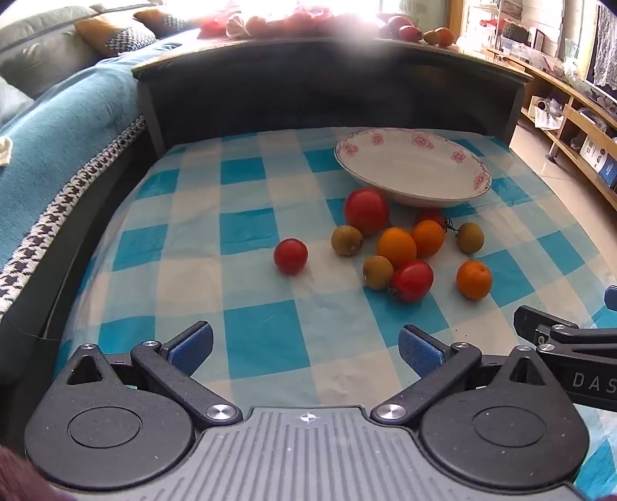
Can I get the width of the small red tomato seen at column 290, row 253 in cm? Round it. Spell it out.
three centimetres
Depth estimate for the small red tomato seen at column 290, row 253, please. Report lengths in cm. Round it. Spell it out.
twenty-two centimetres
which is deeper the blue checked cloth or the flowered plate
the flowered plate
